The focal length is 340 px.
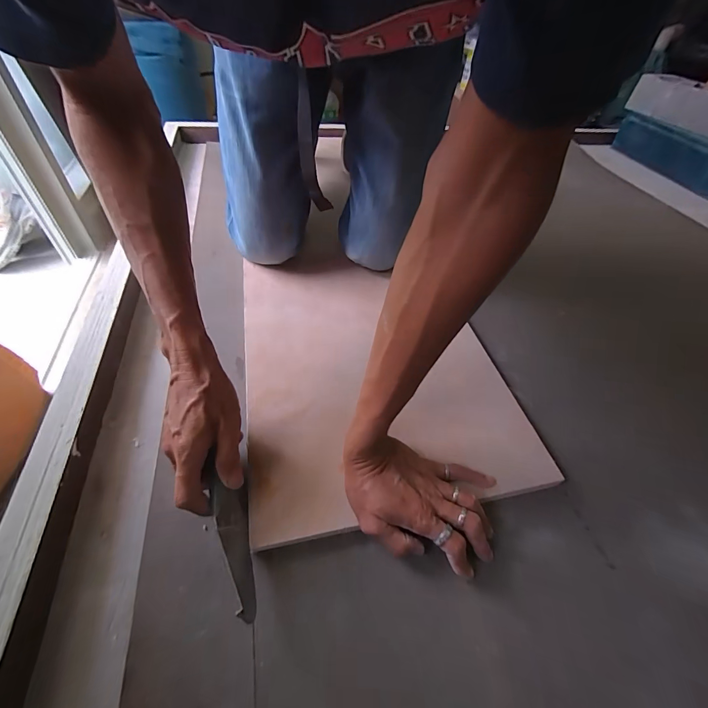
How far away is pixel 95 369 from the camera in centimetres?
40.4

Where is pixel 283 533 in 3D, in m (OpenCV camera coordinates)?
(-0.067, 0.172, 0.325)

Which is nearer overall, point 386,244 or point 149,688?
point 149,688

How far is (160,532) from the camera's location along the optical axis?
32.7 centimetres

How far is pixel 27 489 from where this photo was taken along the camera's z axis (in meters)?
0.308

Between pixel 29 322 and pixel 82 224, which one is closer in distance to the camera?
pixel 82 224

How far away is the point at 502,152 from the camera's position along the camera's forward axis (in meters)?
0.175

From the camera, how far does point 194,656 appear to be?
0.902 feet

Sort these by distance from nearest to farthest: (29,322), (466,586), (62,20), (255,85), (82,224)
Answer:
(62,20) < (466,586) < (255,85) < (82,224) < (29,322)

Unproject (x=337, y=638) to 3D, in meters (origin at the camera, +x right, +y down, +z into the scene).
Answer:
(-0.014, 0.244, 0.291)

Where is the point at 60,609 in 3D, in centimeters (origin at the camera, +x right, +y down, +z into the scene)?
(-24.7, 21.5, 28.7)

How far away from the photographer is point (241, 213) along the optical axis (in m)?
0.515

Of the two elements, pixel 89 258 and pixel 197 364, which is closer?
pixel 197 364

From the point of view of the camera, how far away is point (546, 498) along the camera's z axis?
1.228ft

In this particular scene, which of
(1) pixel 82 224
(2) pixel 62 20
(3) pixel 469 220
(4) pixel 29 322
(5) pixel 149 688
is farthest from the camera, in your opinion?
(4) pixel 29 322

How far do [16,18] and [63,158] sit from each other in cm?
126.0

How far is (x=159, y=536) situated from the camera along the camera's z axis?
1.063 feet

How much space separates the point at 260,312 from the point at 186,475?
28.0cm

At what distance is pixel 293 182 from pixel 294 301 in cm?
17.7

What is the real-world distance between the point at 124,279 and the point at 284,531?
0.438 metres

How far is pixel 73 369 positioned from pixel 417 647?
461mm

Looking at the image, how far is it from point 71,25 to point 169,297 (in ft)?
0.627

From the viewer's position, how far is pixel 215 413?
0.310 m
